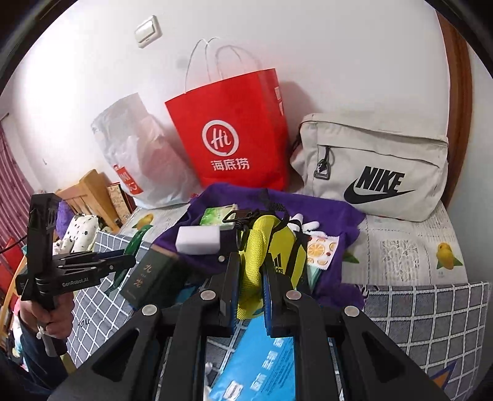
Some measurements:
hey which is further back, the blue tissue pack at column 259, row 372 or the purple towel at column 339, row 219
purple towel
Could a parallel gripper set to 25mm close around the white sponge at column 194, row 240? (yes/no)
No
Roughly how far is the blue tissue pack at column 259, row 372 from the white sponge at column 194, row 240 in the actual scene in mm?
243
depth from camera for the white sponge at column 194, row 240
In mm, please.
327
